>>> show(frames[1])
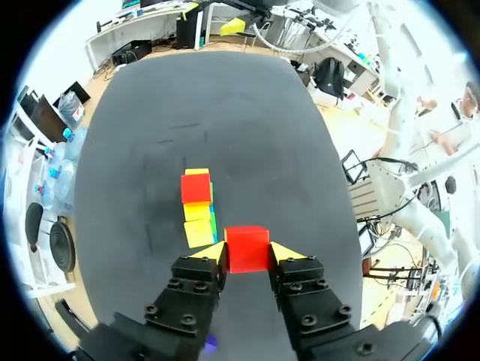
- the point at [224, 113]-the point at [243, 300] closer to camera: The point at [243, 300].
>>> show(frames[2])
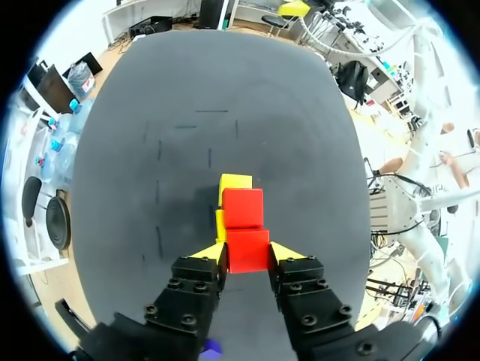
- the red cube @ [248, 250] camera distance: 11 cm.
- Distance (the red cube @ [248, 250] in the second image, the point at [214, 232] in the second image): 13 cm.
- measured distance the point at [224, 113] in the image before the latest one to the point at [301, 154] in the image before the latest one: 20 cm.
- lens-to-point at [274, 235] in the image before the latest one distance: 28 cm.
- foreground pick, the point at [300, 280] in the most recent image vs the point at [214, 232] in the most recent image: The point at [300, 280] in the most recent image.
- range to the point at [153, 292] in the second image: 18 cm.
